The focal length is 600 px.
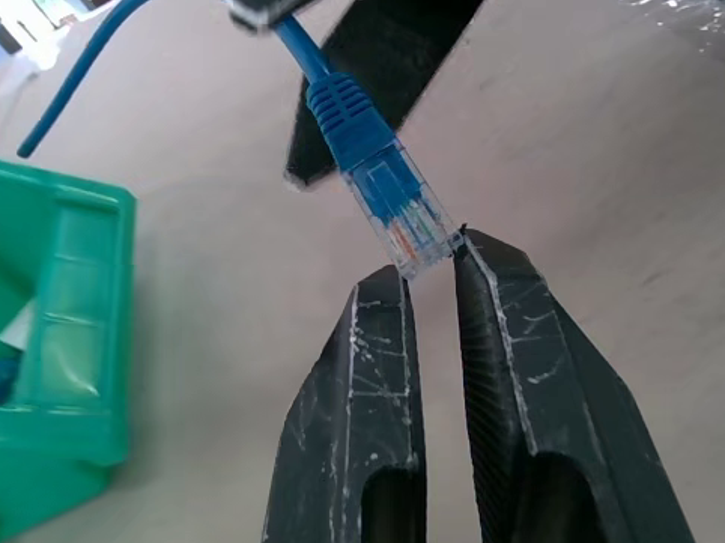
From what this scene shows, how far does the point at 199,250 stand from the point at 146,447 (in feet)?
0.265

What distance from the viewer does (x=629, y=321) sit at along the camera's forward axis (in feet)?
0.474

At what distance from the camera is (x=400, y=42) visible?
0.141 meters

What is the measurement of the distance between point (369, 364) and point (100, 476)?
13.8 cm

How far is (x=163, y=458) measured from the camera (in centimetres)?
17.8

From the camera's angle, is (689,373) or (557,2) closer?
(689,373)

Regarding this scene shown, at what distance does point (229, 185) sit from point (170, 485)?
0.127 meters

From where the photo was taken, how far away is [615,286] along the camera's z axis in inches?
5.97

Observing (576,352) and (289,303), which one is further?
(289,303)

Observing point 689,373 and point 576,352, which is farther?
point 689,373

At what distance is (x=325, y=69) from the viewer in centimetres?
10.8

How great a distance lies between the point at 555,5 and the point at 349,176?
18.6 centimetres

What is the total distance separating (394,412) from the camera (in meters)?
0.062

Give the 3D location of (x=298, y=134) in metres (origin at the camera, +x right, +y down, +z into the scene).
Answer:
(-0.014, -0.031, 0.132)

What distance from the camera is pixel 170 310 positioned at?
8.66 inches

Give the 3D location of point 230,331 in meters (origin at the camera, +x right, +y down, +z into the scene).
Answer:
(-0.044, 0.020, 0.200)

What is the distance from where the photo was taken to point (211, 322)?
0.678 feet

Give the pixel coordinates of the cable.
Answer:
[381, 188]
